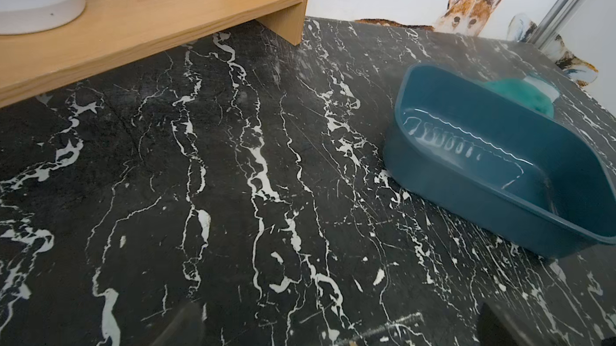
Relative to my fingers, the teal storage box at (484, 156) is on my right.
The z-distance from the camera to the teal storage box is 38.2 centimeters.
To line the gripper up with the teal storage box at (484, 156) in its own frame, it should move 18.5 centimeters right and 9.1 centimeters down.
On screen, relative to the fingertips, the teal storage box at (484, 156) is higher.
